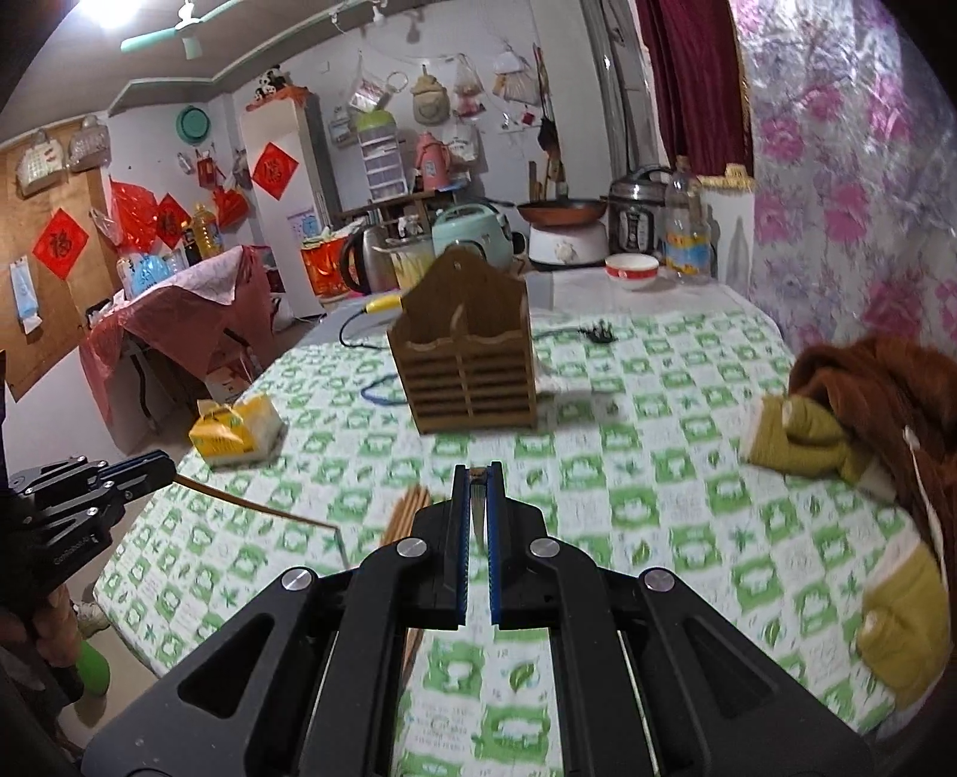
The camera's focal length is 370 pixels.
<question>How much is the distance from the yellow tissue pack at (237, 433) to the brown slatted utensil holder at (460, 338)? Answer in a sentence.</question>
<answer>The brown slatted utensil holder at (460, 338) lies at a distance from the yellow tissue pack at (237, 433) of about 0.325 m.</answer>
<question>Quick check: width of the brown slatted utensil holder at (460, 338)? Answer in a sentence.</question>
<answer>The estimated width of the brown slatted utensil holder at (460, 338) is 0.146 m.</answer>
